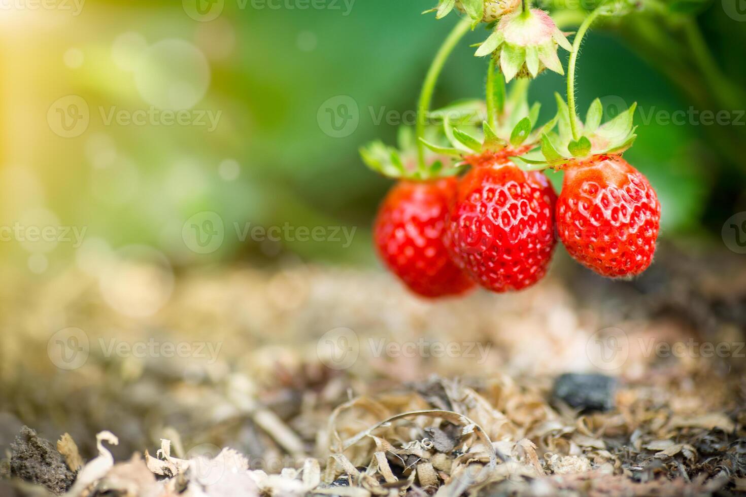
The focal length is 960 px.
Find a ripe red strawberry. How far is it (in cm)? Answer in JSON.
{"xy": [503, 225], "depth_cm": 22.5}
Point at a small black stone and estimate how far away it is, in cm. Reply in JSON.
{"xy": [585, 391], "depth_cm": 24.8}
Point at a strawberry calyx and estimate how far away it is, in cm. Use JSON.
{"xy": [489, 135], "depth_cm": 22.2}
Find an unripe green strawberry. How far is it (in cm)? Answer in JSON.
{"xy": [525, 44], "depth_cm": 20.8}
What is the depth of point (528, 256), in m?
0.229
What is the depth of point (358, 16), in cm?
37.0
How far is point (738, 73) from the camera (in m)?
0.313
